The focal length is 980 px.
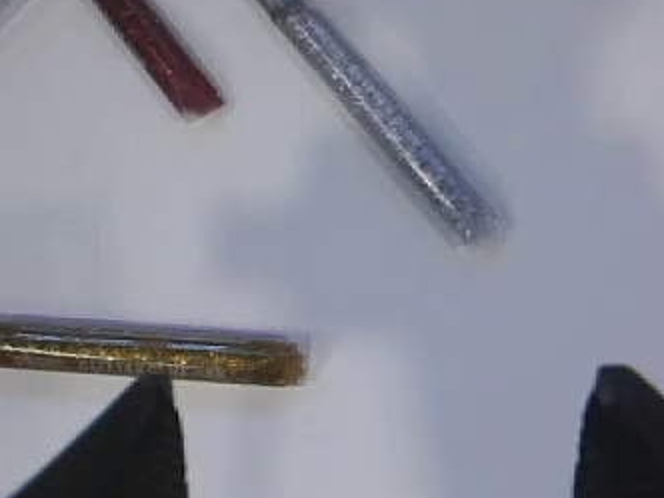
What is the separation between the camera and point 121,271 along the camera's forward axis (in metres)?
0.320

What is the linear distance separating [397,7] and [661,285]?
4.79 inches

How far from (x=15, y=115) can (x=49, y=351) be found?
3.20 inches

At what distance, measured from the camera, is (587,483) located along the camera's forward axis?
113mm

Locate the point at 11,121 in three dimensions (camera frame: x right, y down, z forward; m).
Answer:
(-0.106, -0.043, 0.331)

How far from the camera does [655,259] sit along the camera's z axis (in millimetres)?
296

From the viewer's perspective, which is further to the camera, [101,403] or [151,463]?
[101,403]

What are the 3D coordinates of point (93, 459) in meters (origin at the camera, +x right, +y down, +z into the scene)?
(-0.023, 0.020, 0.097)

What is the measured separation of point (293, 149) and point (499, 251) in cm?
7.4

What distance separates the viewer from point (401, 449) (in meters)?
0.301

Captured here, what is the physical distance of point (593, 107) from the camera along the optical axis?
0.303 metres

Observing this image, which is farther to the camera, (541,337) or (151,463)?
(541,337)

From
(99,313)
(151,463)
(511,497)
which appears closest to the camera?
(151,463)

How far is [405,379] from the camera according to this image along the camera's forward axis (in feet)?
0.994

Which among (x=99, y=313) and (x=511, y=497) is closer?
(x=511, y=497)

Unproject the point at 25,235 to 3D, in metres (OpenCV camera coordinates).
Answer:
(-0.099, -0.005, 0.326)

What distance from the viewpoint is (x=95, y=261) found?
32.1 centimetres

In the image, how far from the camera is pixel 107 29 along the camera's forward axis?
330 millimetres

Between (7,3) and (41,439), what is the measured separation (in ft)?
0.470

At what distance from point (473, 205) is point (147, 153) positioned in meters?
0.108

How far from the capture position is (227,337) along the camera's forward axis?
31.1 centimetres

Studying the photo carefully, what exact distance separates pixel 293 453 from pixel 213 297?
54 mm

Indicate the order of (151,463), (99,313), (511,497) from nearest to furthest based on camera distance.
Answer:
(151,463) < (511,497) < (99,313)
